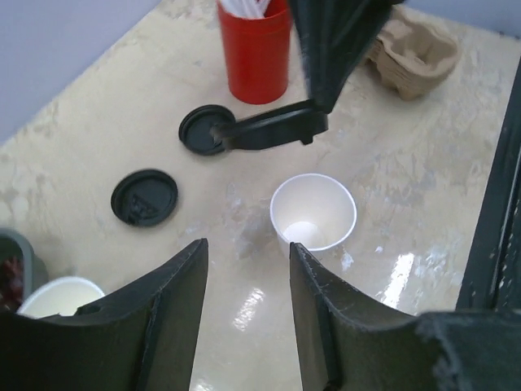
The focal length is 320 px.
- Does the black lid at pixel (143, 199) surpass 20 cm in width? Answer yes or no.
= no
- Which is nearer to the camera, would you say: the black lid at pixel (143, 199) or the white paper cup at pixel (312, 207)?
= white paper cup
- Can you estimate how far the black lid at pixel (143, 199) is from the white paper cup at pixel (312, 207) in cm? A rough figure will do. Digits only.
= 24
